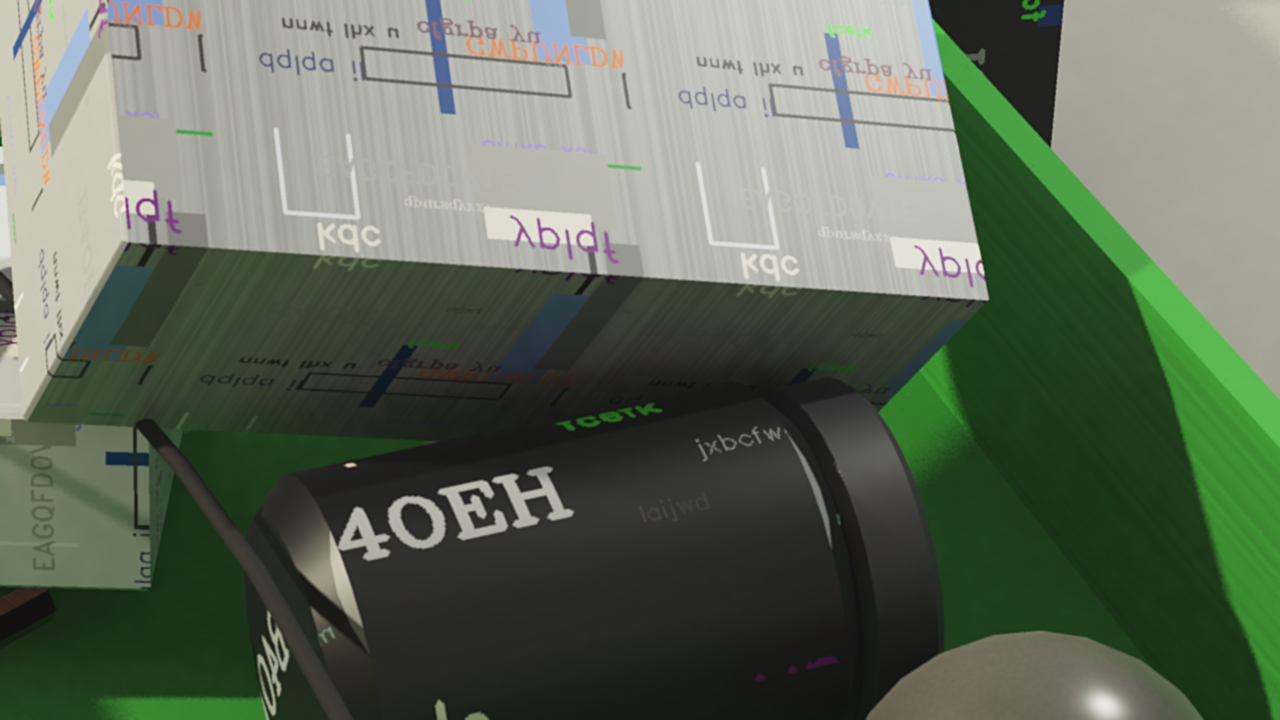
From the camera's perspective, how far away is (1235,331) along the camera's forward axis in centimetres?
79.7

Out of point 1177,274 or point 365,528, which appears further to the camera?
point 1177,274

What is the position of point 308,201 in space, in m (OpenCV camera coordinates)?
(-0.054, -0.026, 0.612)

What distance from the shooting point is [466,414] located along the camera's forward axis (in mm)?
669

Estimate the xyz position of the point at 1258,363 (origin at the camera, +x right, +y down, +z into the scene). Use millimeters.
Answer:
(130, 1, 788)

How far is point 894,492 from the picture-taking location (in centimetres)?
63.7

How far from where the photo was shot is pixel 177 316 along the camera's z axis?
2.035ft

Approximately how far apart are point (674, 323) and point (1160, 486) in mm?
98

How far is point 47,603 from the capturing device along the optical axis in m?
0.700

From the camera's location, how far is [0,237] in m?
0.733

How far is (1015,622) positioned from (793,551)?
0.096 metres

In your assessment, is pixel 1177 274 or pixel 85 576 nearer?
pixel 85 576

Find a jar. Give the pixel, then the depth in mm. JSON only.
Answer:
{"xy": [610, 567], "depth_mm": 617}

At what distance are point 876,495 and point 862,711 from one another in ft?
0.127

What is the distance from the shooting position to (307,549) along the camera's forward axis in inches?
24.19

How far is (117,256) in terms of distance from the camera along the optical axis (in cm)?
59.9

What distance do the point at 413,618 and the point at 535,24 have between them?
0.358 ft

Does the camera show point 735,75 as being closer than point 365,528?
No
